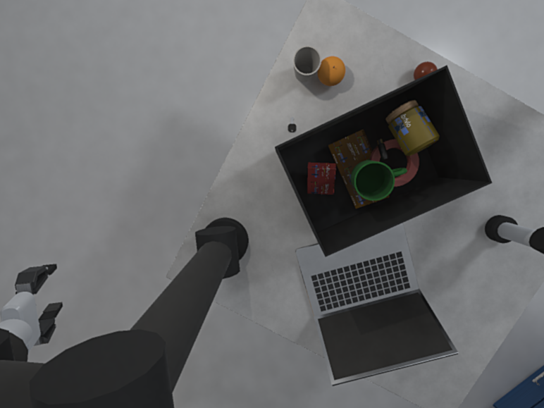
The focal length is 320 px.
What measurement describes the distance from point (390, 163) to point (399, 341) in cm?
46.7

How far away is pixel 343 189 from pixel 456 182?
273 mm

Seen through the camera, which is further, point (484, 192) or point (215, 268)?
point (484, 192)

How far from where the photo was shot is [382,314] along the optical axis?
0.888 m

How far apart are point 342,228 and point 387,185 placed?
16.3 centimetres

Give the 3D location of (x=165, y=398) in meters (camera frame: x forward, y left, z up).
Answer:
(0.269, 0.089, -0.162)

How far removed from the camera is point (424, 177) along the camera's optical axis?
0.890 metres

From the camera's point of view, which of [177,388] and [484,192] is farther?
[177,388]

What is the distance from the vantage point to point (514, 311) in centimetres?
93.6

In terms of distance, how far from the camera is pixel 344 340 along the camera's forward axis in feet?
2.820

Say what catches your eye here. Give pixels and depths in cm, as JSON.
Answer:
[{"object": "plug", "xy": [382, 150], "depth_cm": 76.4}, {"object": "cup", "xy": [306, 63], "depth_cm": 84.6}, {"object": "mug", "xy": [374, 179], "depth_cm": 79.3}, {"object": "box", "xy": [320, 178], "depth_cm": 84.3}]

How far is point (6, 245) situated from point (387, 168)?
1.854 metres

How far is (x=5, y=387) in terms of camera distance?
298 mm

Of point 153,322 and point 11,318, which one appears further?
point 11,318

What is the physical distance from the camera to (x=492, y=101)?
86.4 centimetres

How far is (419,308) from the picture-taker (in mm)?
876

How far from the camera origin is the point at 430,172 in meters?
0.888

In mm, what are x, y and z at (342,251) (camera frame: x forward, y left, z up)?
(911, -198, -135)
